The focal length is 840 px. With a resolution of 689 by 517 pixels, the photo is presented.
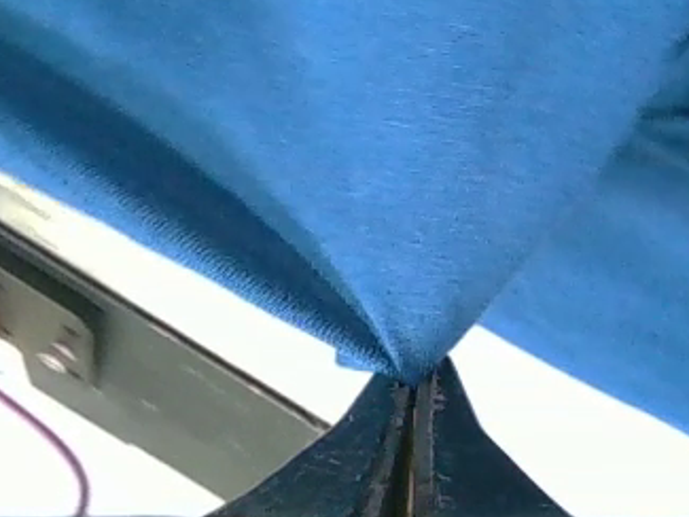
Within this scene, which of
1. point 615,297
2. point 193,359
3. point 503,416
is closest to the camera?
point 615,297

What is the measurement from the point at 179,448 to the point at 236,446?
48 millimetres

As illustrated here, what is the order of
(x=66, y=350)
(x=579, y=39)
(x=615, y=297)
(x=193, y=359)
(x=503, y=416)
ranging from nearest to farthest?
(x=579, y=39)
(x=615, y=297)
(x=503, y=416)
(x=193, y=359)
(x=66, y=350)

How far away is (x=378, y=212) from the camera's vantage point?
136 mm

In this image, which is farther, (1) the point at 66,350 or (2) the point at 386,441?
(1) the point at 66,350

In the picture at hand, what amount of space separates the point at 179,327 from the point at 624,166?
0.720 ft

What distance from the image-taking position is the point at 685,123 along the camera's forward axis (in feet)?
0.493

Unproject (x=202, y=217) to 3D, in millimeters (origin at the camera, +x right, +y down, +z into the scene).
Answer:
(-24, -7, 149)

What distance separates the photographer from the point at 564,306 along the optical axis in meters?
0.209

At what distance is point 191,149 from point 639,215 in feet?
0.317

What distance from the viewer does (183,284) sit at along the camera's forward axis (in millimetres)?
321

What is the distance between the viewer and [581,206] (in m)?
0.188

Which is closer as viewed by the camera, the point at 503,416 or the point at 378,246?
the point at 378,246

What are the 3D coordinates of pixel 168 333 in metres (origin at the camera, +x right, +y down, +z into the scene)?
(-0.071, 0.031, 0.353)

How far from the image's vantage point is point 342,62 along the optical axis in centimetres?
14.2

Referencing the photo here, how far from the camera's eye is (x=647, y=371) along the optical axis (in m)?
0.209

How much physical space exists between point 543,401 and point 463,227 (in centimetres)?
14.0

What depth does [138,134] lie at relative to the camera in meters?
0.161

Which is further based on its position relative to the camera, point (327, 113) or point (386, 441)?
point (327, 113)

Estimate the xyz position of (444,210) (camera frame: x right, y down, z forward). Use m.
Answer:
(0.016, -0.008, 0.132)

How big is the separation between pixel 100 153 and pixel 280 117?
0.112 ft

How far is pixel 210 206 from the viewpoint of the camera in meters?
0.151

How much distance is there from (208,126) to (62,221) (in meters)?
0.201
